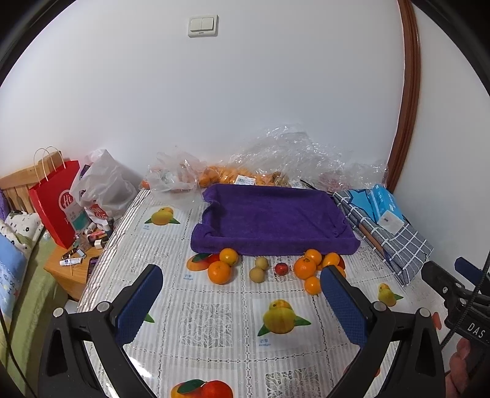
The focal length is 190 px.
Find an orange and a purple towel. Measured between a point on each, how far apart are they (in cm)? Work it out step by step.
Orange: pixel (303, 268), depth ≈ 31.2 cm
Purple towel: pixel (254, 220), depth ≈ 44.7 cm
Offset across the image ≈ 11.4 cm
Depth offset = 44.7 − 31.2 = 13.5 cm
Total distance = √(offset across the image² + depth offset²) = √(11.4² + 13.5²) = 17.7 cm
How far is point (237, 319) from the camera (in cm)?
25.7
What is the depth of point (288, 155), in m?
0.584
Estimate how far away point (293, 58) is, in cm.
42.9
